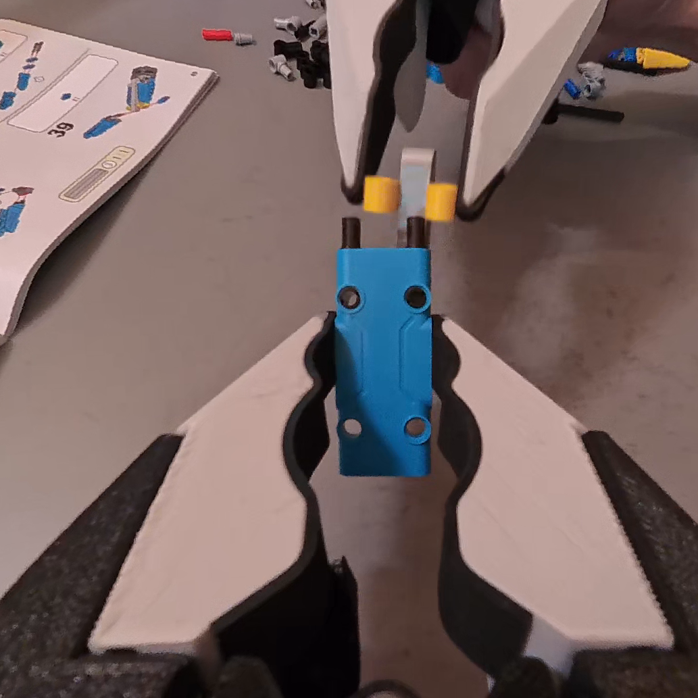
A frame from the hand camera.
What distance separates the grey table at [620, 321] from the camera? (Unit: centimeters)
22.9
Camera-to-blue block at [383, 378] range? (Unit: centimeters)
13.3
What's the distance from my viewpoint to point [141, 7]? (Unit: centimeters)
34.7
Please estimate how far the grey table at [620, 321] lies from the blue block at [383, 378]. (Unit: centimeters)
14.8
